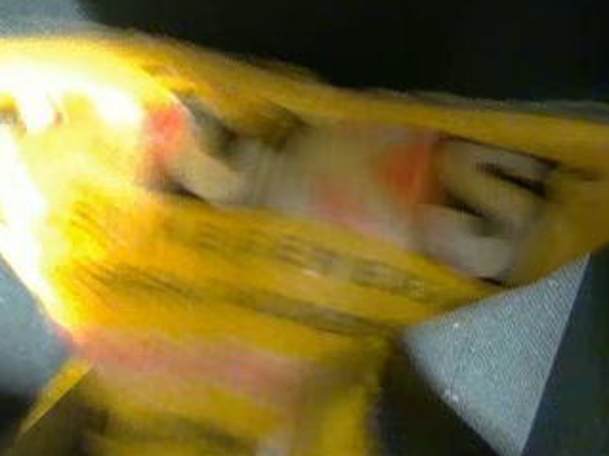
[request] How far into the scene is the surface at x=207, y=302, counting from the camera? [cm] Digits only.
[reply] 8.1
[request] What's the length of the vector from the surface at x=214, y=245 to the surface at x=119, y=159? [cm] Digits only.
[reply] 1.6
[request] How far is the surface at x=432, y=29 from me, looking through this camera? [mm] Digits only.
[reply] 121
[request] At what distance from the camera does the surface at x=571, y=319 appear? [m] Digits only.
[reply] 0.139
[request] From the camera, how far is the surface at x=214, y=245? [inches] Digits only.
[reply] 3.1
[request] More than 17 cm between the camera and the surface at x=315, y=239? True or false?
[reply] false
